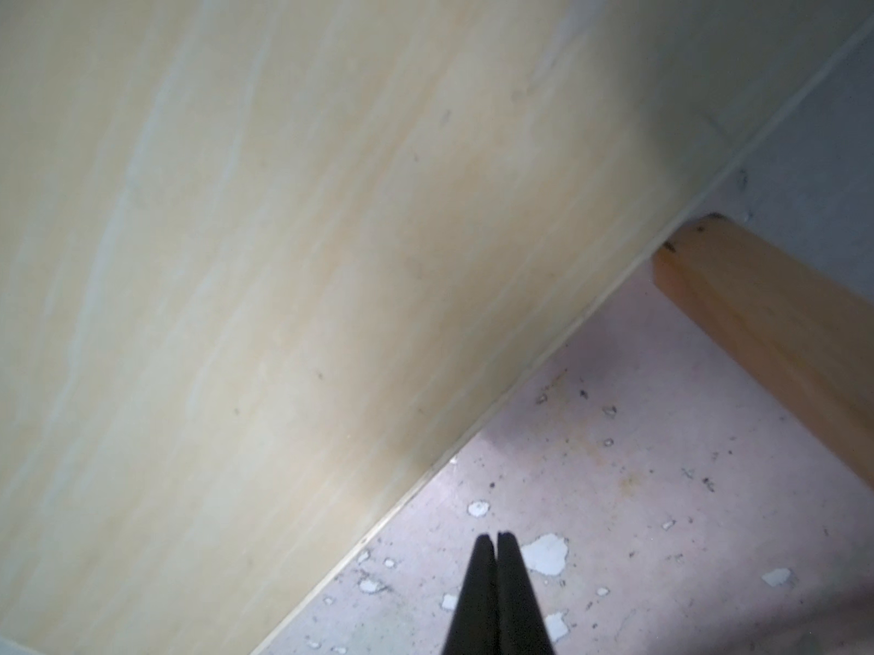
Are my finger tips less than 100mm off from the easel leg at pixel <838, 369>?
Yes

